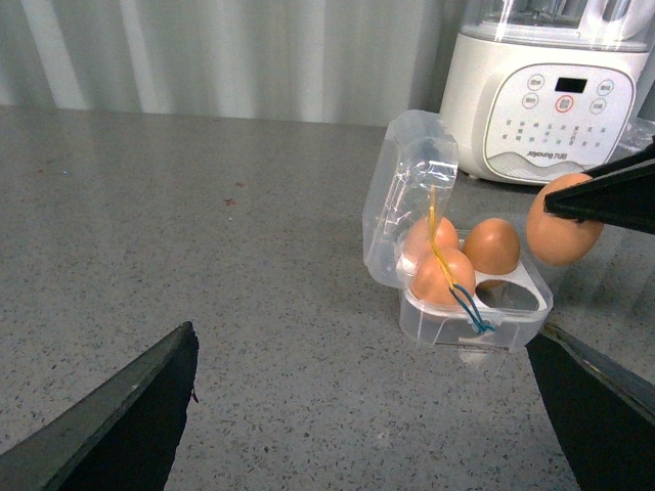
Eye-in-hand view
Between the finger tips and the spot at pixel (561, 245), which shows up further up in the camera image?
the spot at pixel (561, 245)
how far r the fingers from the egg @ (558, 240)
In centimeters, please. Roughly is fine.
20 cm
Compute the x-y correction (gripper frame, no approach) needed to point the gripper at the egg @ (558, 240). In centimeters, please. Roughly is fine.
right by 13 cm, down by 5 cm
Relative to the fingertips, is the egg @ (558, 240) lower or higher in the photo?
higher
